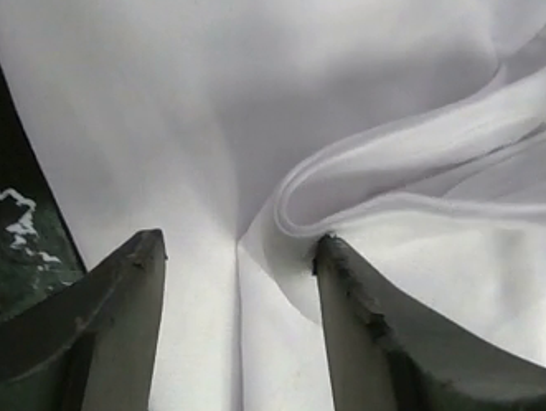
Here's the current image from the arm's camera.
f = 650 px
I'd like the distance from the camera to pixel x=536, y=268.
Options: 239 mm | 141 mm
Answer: 239 mm
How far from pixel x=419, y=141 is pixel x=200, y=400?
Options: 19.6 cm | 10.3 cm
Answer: 10.3 cm
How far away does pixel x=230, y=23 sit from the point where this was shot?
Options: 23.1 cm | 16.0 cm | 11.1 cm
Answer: 16.0 cm
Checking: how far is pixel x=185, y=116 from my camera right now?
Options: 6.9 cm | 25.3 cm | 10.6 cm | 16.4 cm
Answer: 16.4 cm
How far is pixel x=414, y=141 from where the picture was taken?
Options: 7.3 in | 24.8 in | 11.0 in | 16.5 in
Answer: 7.3 in
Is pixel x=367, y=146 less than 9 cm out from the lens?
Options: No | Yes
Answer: No
